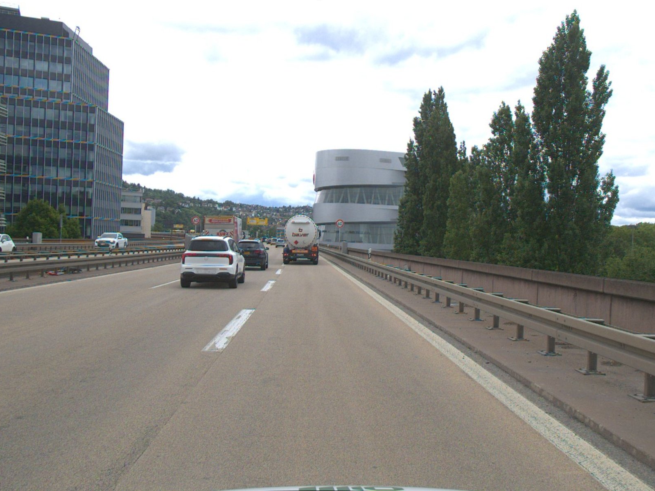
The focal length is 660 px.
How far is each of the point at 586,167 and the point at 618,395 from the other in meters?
36.3

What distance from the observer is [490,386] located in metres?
7.29

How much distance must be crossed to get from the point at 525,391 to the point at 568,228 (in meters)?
35.0

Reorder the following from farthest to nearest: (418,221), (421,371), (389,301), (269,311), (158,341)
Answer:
(418,221)
(389,301)
(269,311)
(158,341)
(421,371)

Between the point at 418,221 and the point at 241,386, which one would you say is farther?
the point at 418,221

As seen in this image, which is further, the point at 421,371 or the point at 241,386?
the point at 421,371

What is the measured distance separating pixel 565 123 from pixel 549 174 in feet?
10.1

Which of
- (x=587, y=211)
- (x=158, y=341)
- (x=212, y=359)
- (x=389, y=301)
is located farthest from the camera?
(x=587, y=211)

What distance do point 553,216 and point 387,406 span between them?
36.2 metres

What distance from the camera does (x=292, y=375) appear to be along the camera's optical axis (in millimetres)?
7733

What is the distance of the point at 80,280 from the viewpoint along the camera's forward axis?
2603 centimetres

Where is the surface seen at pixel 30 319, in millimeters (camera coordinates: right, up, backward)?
(-5696, -1353, -12581)

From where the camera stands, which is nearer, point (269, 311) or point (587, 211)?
point (269, 311)

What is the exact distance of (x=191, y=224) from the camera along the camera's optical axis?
2387 inches

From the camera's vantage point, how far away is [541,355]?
29.2 ft

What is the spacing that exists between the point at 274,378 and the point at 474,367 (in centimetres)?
266

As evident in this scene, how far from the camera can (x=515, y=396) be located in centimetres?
685

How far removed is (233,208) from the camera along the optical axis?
54614mm

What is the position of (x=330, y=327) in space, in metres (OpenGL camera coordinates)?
(0.06, -1.44, -12.21)

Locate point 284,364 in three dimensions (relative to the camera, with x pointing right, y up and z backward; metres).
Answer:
(-0.54, -1.44, -8.39)

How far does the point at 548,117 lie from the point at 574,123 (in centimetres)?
170

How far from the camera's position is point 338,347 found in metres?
9.83

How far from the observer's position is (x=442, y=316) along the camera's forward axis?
13.8 m
